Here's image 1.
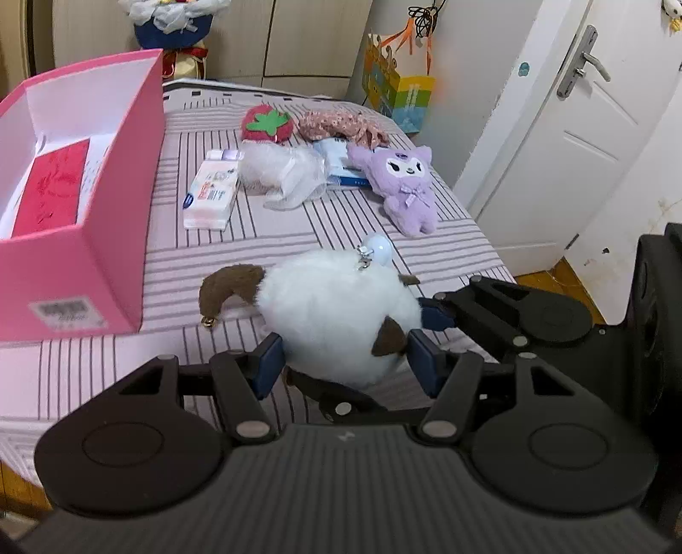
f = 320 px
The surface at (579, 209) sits 1048 millimeters from the camera.
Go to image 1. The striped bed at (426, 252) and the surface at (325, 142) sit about 182 millimeters from each other.
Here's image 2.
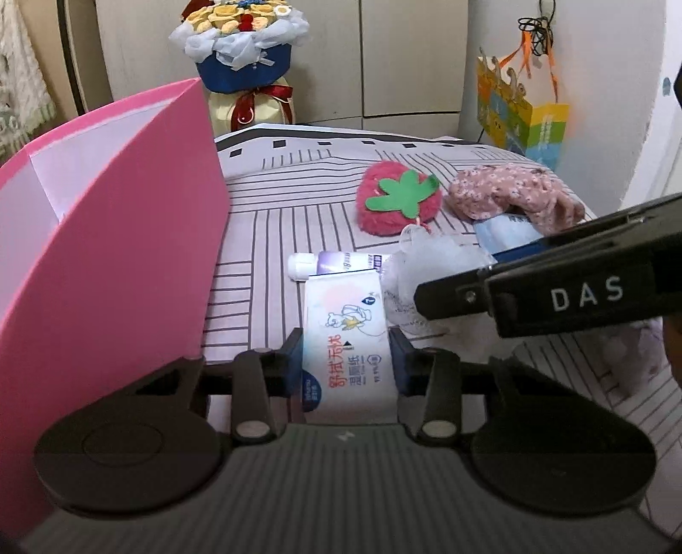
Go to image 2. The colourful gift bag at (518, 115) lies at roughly 532 millimeters from the camera.
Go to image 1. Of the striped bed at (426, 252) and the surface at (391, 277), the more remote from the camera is the striped bed at (426, 252).
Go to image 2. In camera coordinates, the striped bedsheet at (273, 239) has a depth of 231 millimeters.
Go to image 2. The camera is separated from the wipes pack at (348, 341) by 143 millimeters.
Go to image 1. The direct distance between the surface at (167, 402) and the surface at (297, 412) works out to 141 millimeters.
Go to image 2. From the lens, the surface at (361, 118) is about 893 millimeters away.
